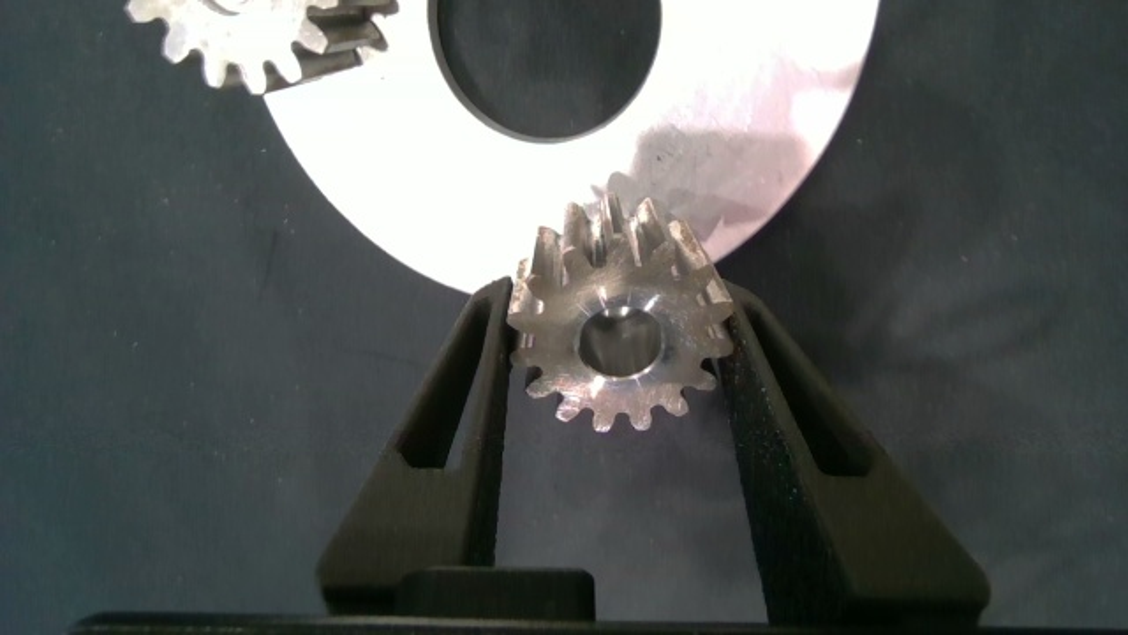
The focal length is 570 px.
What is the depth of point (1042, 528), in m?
0.19
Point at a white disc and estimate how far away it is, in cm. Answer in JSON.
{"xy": [448, 187], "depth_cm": 14.1}
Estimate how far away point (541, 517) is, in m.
0.20
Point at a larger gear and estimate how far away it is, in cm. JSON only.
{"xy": [621, 306], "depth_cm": 10.6}
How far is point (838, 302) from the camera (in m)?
0.16
